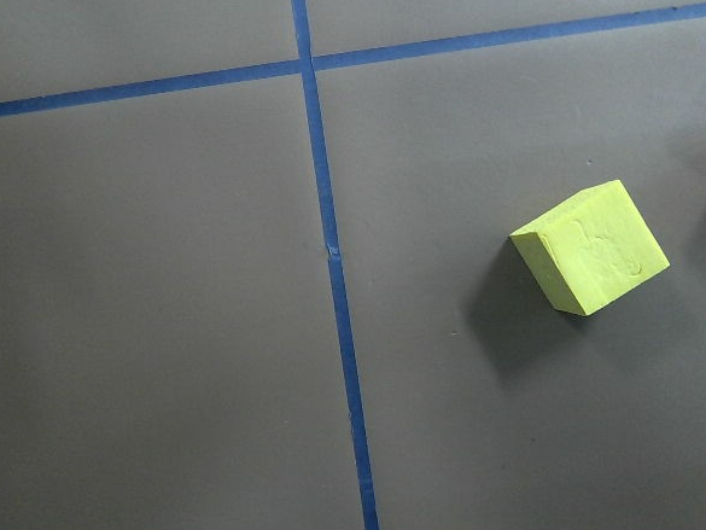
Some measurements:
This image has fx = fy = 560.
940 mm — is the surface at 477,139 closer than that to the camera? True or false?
true
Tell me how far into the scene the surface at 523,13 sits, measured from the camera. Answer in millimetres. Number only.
400
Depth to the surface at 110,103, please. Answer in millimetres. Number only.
400
